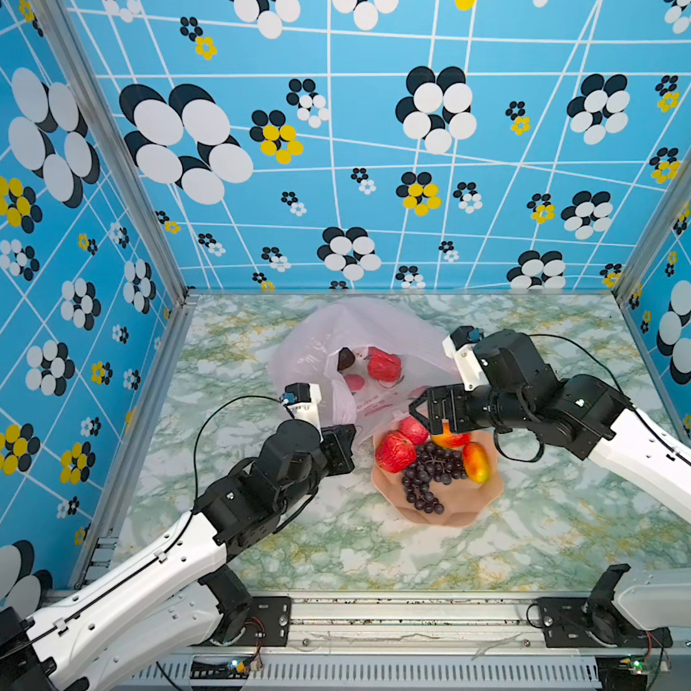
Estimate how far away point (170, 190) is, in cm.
103.4
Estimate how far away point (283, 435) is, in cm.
57.2
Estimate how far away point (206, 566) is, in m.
0.51
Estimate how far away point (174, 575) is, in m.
0.49
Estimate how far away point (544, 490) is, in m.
0.90
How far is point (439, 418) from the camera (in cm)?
63.8
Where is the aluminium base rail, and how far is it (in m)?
(407, 643), 0.739 m
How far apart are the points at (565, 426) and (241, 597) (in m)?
0.51
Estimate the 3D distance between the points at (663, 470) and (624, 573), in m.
0.31
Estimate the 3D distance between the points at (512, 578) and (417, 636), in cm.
18.9
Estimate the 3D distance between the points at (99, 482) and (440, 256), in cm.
91.8
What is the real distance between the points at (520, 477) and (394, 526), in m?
0.27
